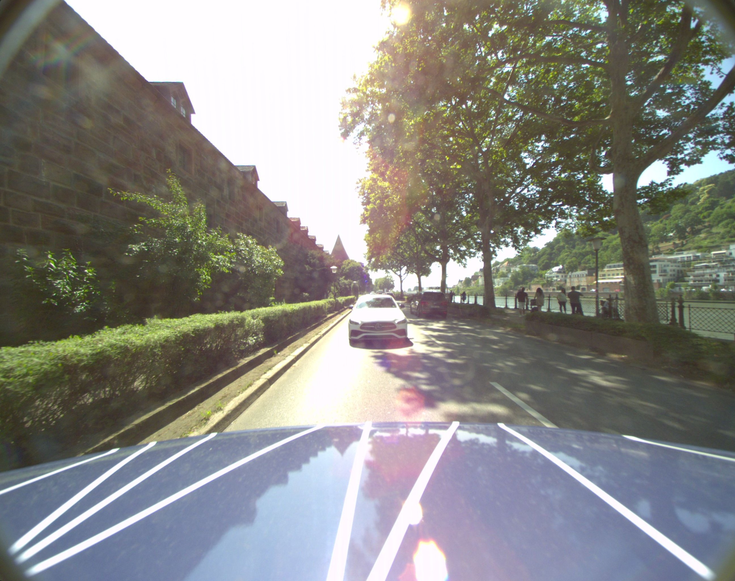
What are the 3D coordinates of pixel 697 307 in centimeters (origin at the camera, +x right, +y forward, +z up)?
(1010, 792, -43)

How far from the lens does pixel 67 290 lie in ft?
19.0

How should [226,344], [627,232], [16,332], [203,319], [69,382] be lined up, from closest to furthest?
[69,382]
[226,344]
[16,332]
[627,232]
[203,319]

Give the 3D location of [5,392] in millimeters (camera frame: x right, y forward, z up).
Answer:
(-2544, 1807, -694)

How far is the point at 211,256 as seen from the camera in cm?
875

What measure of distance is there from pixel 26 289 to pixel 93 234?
2.31 metres

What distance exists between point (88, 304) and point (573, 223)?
87.2ft

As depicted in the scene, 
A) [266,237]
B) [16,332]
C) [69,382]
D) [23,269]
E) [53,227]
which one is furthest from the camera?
[266,237]

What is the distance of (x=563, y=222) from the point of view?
65.3 feet

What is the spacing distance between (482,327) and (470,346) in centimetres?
500

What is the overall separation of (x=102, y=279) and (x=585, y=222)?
80.5 feet

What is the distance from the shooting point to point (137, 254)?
684 cm

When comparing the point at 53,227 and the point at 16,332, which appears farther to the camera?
the point at 53,227

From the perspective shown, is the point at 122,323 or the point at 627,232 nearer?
the point at 122,323

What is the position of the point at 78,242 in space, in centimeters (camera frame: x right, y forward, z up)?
(-796, 708, 141)

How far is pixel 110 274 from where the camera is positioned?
7380mm

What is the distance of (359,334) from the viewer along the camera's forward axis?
7.46m

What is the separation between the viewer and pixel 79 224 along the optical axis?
630 cm

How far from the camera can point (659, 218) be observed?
14.0 metres

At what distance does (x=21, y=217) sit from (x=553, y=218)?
25.9 m

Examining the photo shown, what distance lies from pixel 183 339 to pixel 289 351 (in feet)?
11.2

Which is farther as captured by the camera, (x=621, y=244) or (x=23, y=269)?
(x=621, y=244)

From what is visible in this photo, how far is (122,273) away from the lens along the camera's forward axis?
276 inches
